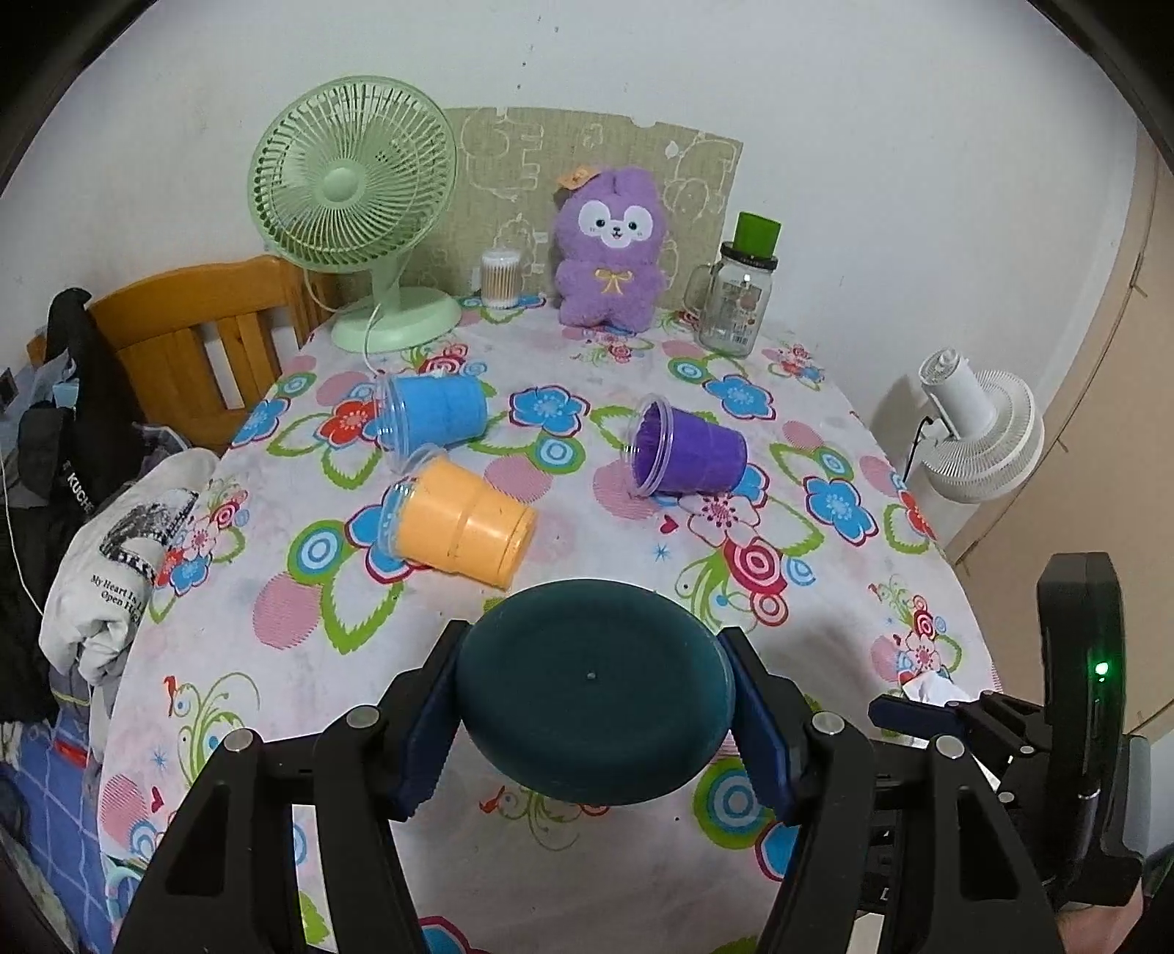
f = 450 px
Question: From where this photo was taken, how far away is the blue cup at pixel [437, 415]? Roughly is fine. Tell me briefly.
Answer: That's 318mm.

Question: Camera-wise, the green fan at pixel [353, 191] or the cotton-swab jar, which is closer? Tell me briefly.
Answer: The green fan is in front.

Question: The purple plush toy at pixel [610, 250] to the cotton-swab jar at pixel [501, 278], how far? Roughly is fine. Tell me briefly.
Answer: 153mm or so.

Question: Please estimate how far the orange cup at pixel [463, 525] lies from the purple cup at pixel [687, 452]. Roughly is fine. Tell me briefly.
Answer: About 160mm apart.

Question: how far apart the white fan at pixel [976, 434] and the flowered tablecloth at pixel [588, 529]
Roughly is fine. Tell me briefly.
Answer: Just about 739mm.

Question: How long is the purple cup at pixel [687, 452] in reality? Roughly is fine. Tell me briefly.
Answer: Around 94mm, longest side.

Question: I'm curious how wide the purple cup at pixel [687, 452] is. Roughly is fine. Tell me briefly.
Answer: I'd say 61mm.

